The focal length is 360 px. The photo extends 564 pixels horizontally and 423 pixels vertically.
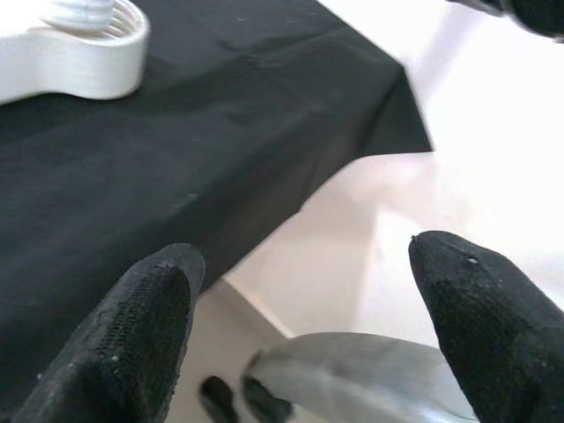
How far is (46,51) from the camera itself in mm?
209

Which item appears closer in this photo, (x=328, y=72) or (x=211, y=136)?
(x=211, y=136)

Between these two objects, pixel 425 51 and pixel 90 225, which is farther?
pixel 425 51

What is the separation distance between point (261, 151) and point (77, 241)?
15.4cm

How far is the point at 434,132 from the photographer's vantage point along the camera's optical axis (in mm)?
469

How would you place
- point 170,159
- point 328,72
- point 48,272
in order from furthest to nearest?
1. point 328,72
2. point 170,159
3. point 48,272

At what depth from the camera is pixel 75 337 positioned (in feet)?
0.213

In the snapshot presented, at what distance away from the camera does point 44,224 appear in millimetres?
190

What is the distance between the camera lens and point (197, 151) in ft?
0.871

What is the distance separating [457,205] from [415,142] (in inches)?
4.15

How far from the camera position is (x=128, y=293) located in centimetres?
7.2

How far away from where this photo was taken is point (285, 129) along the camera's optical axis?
32.5 centimetres

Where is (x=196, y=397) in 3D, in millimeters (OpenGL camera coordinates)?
(-189, -390, -746)

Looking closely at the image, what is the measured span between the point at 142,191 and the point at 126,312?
0.571 feet

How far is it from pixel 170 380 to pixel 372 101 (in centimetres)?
42.2

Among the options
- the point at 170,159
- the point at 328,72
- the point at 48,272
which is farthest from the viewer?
the point at 328,72

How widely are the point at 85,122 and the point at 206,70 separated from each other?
0.418ft

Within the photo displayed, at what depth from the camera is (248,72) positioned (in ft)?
1.160

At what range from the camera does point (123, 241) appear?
205 millimetres

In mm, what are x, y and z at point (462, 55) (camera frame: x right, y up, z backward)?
(204, 181, -411)

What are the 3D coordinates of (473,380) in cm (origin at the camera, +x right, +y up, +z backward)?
(3.7, -3.4, -7.1)

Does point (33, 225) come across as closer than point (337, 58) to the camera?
Yes

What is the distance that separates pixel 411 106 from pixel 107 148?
0.387 meters
